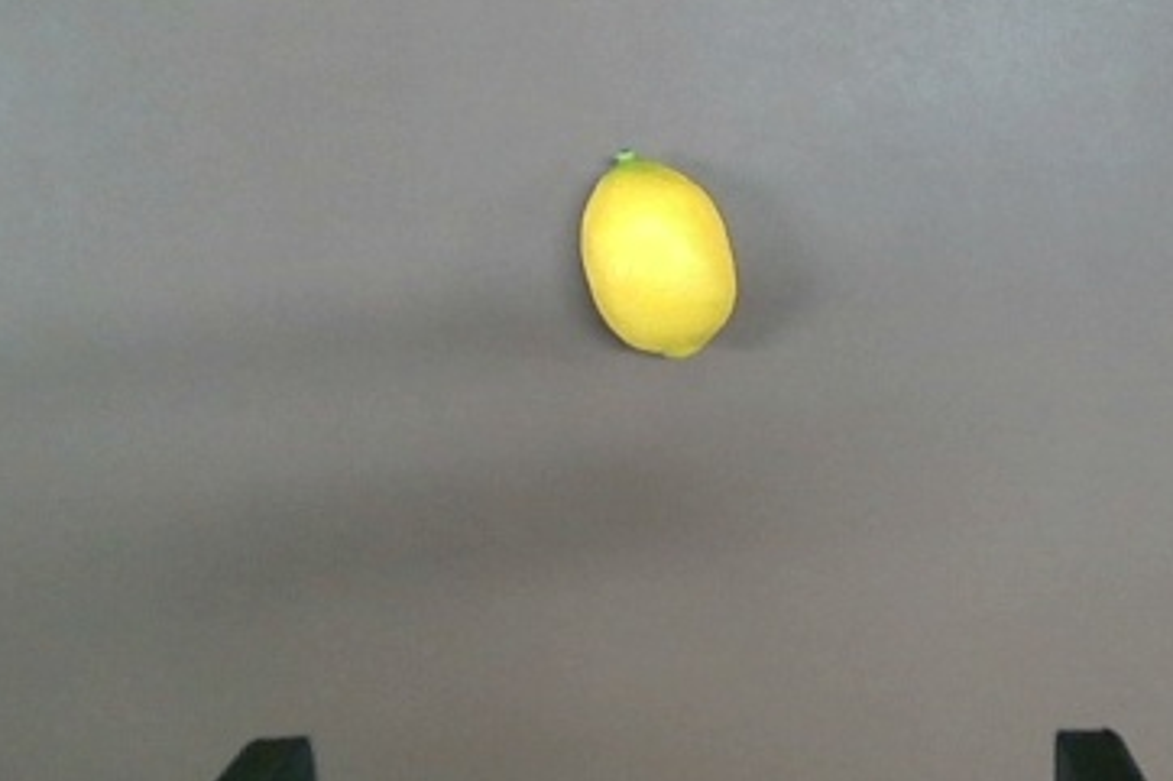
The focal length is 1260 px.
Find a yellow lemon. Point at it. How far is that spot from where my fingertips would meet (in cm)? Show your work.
Where the fingertips would meet: pixel (690, 750), depth ≈ 16.4 cm
Yellow lemon: pixel (656, 257), depth ≈ 52.1 cm
Ahead = object depth − fingertip depth = 52.1 − 16.4 = 35.7 cm
Right of the fingertips ≈ -3.8 cm
Down from the fingertips ≈ -7.5 cm
Distance = √(ahead² + right² + down²) = √(35.7² + (-3.8)² + (-7.5)²) = 36.7 cm
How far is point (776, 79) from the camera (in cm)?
57.4
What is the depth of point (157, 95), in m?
0.574
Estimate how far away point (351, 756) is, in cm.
61.3
